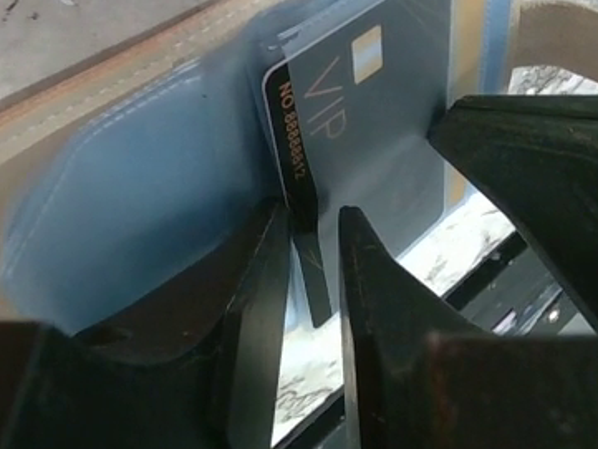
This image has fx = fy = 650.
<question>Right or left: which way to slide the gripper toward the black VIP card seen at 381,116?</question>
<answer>I'd say right.</answer>
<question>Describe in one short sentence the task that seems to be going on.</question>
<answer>A gripper seems to be handling a card at a clear-pocketed holder.</answer>
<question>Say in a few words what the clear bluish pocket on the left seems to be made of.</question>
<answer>Clear, flexible plastic.</answer>
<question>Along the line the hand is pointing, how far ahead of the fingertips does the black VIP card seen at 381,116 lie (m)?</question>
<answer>0.020 m in the pointing direction.</answer>
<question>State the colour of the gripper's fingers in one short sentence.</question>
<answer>The gripper's fingers are black.</answer>
